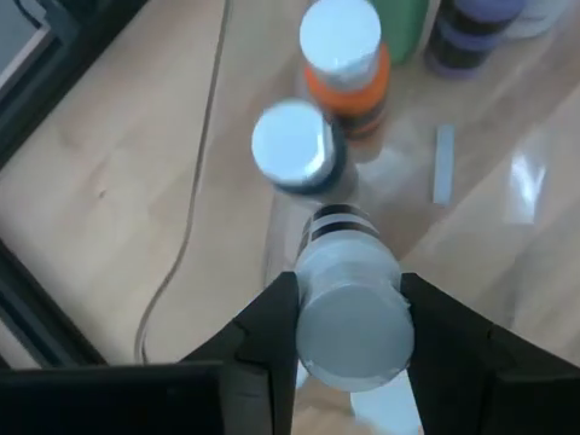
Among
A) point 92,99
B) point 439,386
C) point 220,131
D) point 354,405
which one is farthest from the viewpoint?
point 92,99

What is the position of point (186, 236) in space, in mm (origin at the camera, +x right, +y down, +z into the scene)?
(-64, 12, 249)

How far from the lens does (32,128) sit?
0.271 m

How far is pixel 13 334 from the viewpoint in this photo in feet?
0.826

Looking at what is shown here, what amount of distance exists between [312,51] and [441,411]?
110mm

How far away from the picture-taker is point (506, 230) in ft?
0.678

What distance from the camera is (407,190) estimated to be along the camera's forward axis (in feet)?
0.718

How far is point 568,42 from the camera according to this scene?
0.201 m

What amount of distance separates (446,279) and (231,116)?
0.160 m

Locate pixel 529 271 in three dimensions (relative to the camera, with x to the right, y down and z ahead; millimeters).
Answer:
(132, 30, 204)

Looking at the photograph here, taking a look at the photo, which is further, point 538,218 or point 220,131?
point 220,131

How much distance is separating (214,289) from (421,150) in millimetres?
149

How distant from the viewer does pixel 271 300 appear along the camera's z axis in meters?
0.085

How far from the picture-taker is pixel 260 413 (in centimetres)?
5.7

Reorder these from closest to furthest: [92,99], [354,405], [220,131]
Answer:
[354,405], [220,131], [92,99]

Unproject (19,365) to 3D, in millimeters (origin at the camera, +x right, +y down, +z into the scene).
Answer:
(-179, 99, 273)

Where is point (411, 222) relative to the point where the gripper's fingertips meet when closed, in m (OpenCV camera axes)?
(0.050, -0.017, 0.110)

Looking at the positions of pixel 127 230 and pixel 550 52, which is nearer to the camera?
pixel 550 52

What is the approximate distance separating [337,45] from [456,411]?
109mm

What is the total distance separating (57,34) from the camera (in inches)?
9.52

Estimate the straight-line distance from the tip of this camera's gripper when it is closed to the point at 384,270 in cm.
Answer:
1.3

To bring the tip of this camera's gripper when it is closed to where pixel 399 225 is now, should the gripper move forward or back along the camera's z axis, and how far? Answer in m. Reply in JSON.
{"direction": "forward", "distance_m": 0.112}

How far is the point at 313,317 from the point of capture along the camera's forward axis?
0.085m

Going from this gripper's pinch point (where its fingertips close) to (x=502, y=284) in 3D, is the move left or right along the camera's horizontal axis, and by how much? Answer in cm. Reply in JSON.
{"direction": "right", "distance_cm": 9.8}

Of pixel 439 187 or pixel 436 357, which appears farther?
pixel 439 187

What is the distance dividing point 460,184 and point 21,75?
0.894 ft

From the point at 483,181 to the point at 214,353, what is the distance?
0.194 meters
